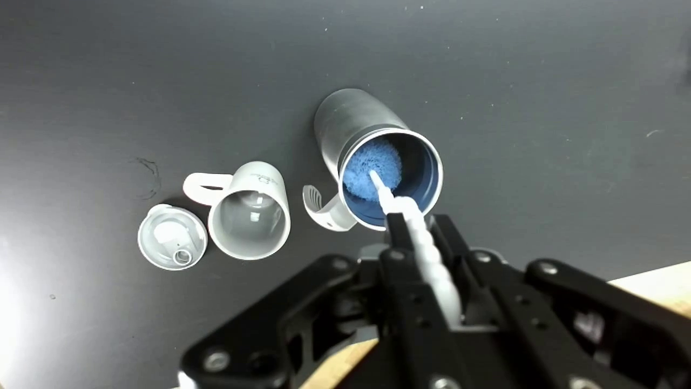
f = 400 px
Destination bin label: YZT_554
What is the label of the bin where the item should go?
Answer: YZT_554
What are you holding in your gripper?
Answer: A white-handled brush with a blue sponge-like head
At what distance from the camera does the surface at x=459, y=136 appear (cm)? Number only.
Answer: 56
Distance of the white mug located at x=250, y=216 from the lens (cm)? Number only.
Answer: 51
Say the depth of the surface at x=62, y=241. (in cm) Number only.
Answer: 53
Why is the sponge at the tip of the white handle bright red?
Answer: The sponge at the tip of the white handle is actually blue, not red.
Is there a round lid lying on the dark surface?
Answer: Yes, a round lid is lying on the dark surface.
